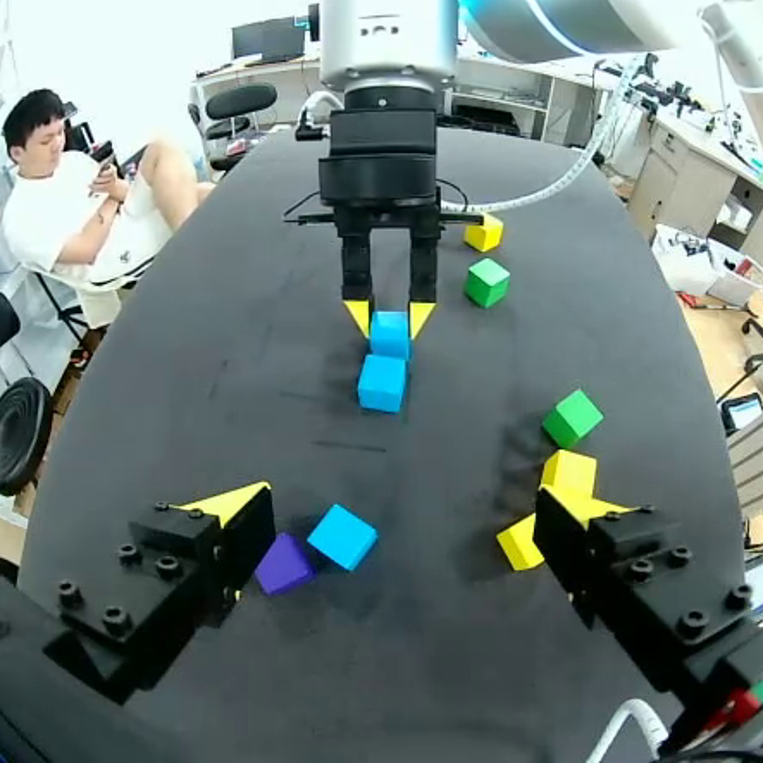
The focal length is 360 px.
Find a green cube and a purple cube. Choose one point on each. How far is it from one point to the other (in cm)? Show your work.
Green cube: pixel (486, 279), depth ≈ 32.2 cm
Purple cube: pixel (285, 569), depth ≈ 17.9 cm
Difference across the image ≈ 24.4 cm
Depth difference = 32.2 − 17.9 = 14.3 cm
Distance = √(difference across the image² + depth difference²) = √(24.4² + 14.3²) = 28.3 cm
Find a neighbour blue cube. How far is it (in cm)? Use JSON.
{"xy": [391, 341], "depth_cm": 28.2}
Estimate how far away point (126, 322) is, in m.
0.325
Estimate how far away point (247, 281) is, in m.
0.360
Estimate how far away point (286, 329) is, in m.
0.321
